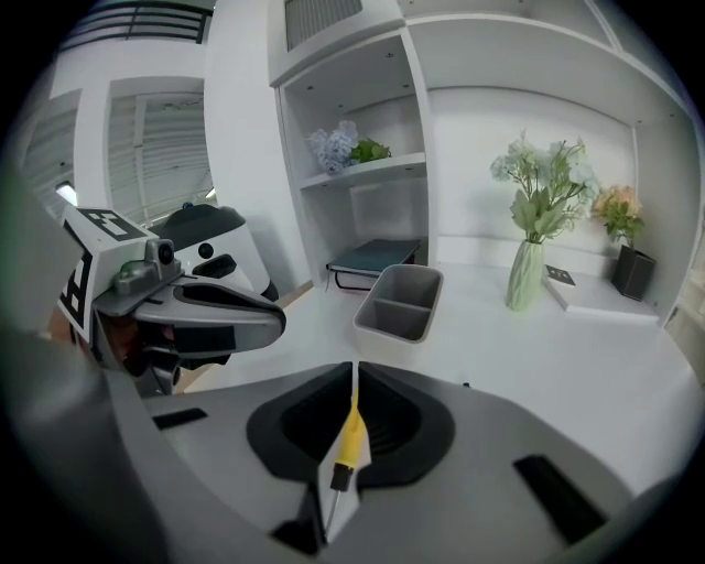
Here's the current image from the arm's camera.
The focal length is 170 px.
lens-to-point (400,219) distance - 492 mm
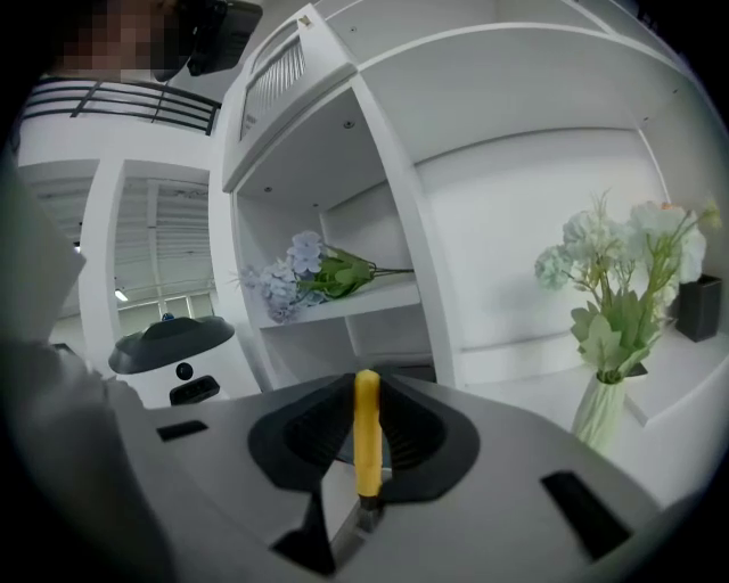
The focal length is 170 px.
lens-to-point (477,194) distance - 288 mm
